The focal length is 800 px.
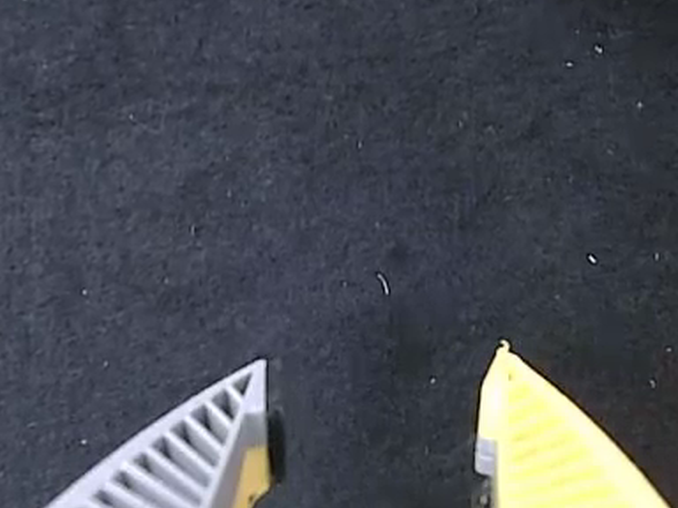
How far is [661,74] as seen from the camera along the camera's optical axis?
0.590 feet

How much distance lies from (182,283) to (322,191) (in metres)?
0.036

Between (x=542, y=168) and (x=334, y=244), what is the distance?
48 millimetres

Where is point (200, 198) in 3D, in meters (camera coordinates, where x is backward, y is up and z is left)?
(-0.179, 0.012, 0.031)

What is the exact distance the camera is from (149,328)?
17.0 centimetres

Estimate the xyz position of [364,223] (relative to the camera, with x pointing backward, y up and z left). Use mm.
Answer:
(-174, 7, -6)

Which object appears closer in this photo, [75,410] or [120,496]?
[120,496]

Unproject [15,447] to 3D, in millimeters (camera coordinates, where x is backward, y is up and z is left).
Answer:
(-165, -40, 67)

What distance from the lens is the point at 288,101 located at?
18.5 centimetres

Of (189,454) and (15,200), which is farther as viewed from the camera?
(15,200)

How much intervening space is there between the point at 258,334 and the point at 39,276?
51 millimetres

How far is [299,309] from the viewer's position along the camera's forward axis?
16.9cm

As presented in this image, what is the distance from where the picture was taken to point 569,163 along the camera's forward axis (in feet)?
0.574

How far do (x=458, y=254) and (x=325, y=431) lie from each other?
4.6cm

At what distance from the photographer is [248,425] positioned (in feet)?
0.381

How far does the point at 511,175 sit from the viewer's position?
6.89 inches

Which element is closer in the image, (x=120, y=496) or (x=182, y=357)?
(x=120, y=496)

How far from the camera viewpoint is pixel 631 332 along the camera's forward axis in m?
0.163

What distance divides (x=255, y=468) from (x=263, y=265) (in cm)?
6.3

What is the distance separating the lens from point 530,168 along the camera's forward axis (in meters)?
0.175

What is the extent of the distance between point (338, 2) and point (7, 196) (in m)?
0.089
